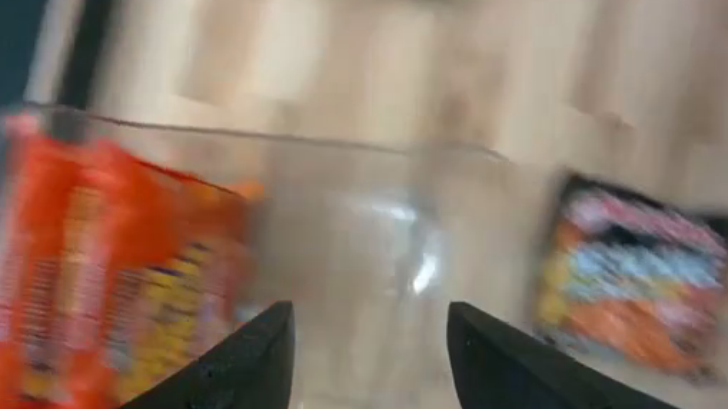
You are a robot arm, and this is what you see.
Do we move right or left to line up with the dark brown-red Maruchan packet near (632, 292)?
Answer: right
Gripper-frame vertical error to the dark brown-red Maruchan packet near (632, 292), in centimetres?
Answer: 7.6 cm down
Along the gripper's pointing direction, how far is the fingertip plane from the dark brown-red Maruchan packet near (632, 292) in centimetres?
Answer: 16.7 cm
